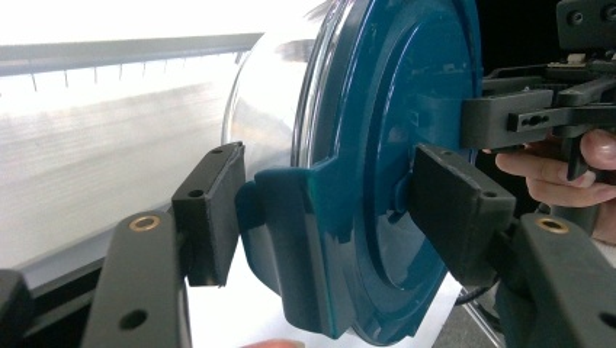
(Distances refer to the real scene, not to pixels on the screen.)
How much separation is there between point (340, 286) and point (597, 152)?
15.8 centimetres

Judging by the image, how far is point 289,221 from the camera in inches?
3.39

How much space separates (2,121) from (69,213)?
0.105 metres

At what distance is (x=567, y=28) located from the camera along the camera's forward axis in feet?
0.650

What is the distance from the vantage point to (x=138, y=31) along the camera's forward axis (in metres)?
0.410

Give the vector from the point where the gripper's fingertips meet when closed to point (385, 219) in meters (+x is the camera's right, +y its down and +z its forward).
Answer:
(0.022, 0.020, 0.002)

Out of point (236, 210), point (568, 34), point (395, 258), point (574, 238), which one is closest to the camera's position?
point (574, 238)

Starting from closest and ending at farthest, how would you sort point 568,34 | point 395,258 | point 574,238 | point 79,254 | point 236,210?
1. point 574,238
2. point 236,210
3. point 395,258
4. point 568,34
5. point 79,254

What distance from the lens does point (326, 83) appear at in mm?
88

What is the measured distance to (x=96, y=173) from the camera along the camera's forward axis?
28.5 centimetres

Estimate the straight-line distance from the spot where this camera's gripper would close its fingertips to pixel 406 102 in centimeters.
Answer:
3.5

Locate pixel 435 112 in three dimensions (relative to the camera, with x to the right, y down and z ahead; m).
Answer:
(0.055, -0.027, 0.136)

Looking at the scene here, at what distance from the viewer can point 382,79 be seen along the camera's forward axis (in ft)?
0.319

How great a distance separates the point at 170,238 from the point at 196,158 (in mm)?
293

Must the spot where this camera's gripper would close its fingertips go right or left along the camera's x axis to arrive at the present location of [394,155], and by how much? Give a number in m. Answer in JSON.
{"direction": "right", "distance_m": 0.024}

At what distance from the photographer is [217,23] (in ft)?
1.647

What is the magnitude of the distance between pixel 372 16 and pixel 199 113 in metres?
0.327

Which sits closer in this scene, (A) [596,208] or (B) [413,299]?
(B) [413,299]

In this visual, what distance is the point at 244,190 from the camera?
0.096 metres

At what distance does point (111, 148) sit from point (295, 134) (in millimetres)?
281

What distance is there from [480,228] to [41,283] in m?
0.297

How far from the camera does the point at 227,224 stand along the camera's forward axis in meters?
0.087

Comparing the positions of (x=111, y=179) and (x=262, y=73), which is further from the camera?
(x=111, y=179)

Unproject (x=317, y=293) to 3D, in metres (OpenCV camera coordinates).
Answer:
(0.003, 0.034, 0.089)

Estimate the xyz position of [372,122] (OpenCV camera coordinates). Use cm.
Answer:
(2.0, -1.6, 9.7)

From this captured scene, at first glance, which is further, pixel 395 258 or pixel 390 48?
pixel 395 258

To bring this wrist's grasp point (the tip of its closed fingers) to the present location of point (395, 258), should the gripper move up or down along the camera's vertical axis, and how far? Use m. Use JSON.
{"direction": "down", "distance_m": 0.038}
